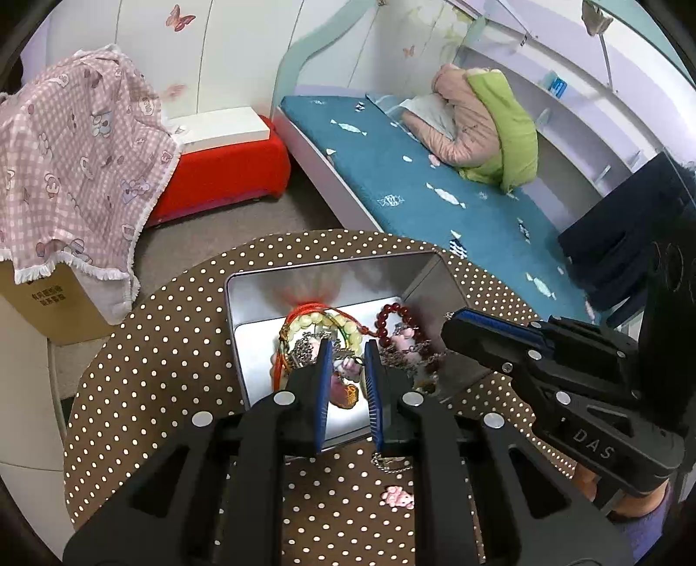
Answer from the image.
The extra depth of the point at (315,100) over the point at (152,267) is 24cm.
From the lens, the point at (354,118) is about 109cm away.
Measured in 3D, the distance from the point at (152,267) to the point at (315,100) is 107cm.
